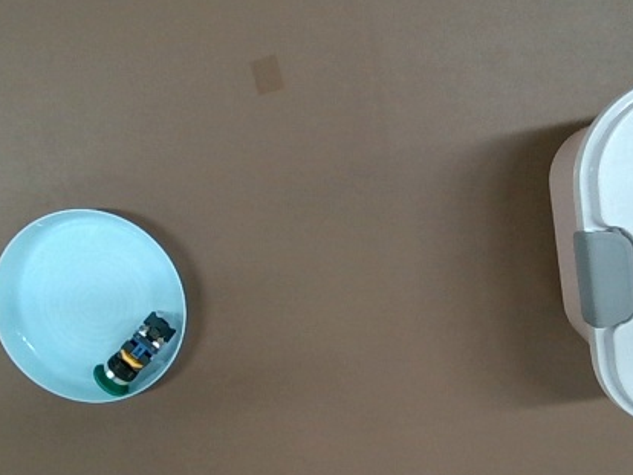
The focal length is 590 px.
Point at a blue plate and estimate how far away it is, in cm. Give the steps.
Location: (81, 277)
Edges: (17, 234), (159, 377)
Apparent span = sqrt((159 - 17)^2 + (377 - 234)^2) = 202 px
Actual span: about 18.8 cm
Depth = focal length * actual span / apparent span = 590 * 18.8 / 202 = 54.9 cm
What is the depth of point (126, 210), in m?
0.553
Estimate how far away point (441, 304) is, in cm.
55.3
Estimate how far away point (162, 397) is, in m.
0.584
